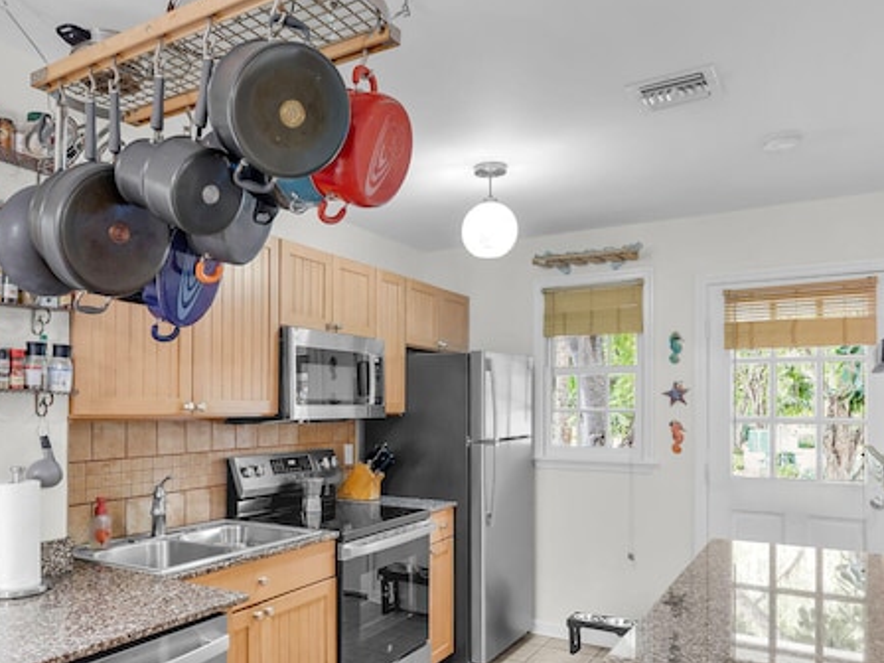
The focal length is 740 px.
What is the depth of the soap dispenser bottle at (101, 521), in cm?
272.3
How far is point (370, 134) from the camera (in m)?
1.381
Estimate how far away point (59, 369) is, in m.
2.285
